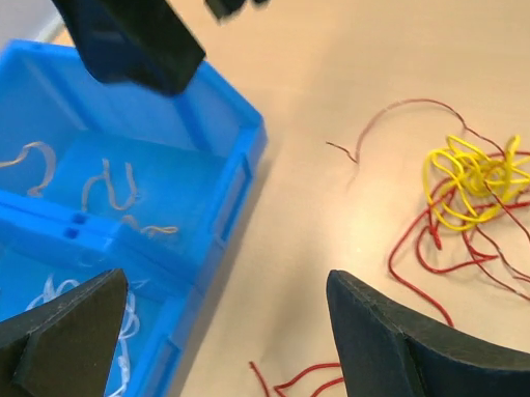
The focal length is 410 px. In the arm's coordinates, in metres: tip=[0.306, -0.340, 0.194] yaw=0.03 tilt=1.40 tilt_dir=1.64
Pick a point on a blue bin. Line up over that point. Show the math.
Blue bin: at (191, 146)
Spot straight below the gripper: (289, 366)
Offset right in the picture ≈ -0.080 m
Offset up in the picture ≈ 0.207 m
Picture right, in the arm's axes = (cos(yaw), sin(yaw)) = (cos(0.03), sin(0.03)) = (1.000, 0.030)
Picture up, in the arm's axes = (-sin(yaw), cos(yaw)) = (-0.030, 1.000)
Move = offset right × picture right + offset up × picture up = -0.080 × (1.000, 0.030) + 0.207 × (-0.030, 1.000) = (-0.086, 0.205) m
Target = tip + move = (0.306, -0.340) + (-0.086, 0.205) = (0.220, -0.135) m
Distance to move = √((-0.086)² + 0.205²) = 0.222 m
Lined up before the move (within 0.02 m)? 0.222 ≥ 0.02, so no
